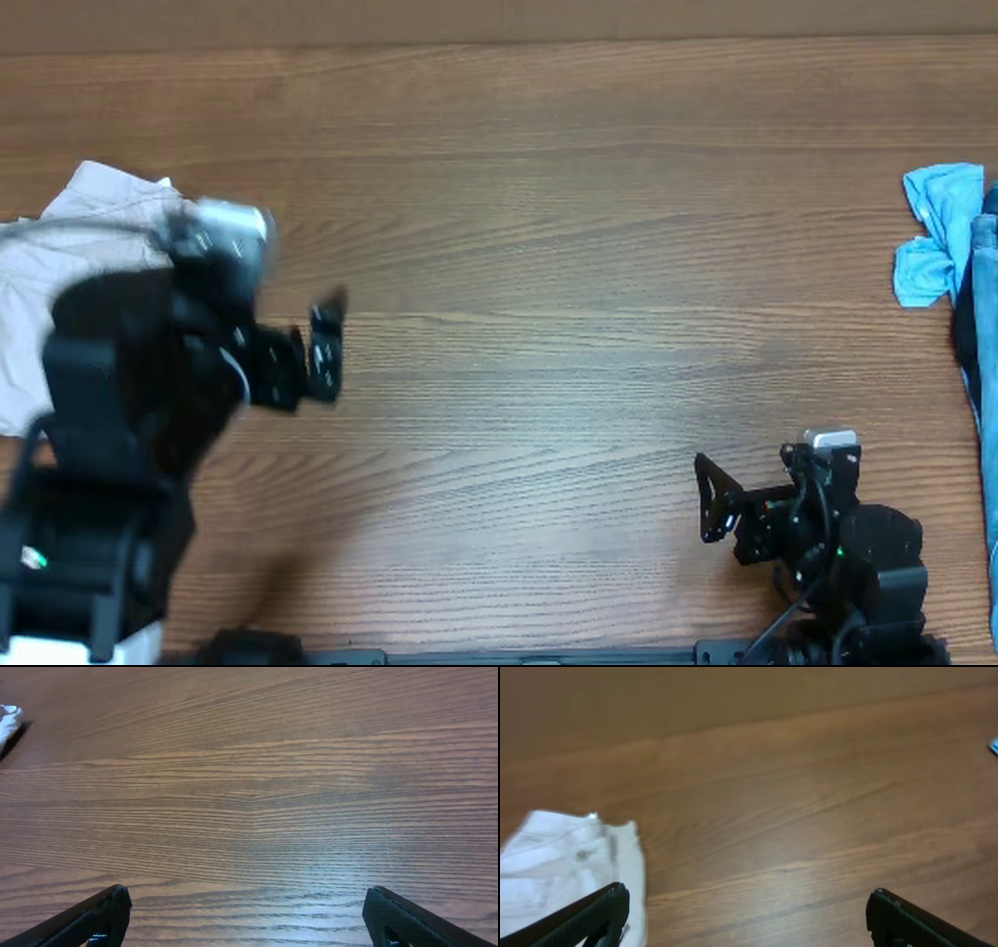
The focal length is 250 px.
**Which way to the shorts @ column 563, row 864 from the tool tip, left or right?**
Left.

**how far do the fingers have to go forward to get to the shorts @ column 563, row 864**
Approx. 23.4cm.

